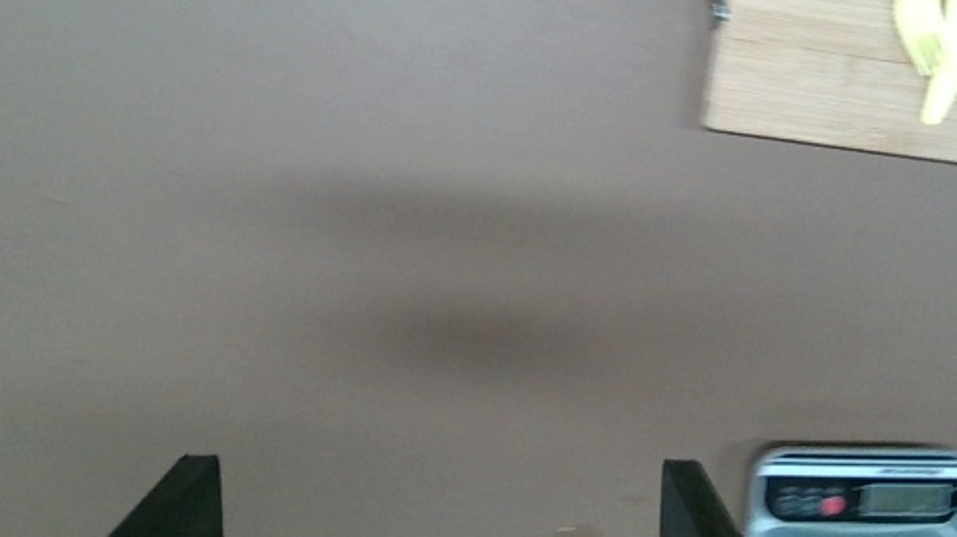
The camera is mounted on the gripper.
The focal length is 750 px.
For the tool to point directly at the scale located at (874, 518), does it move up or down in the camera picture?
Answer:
Down, toward the scale.
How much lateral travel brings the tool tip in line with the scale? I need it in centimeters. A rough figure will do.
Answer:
From here, 26 centimetres to the right.
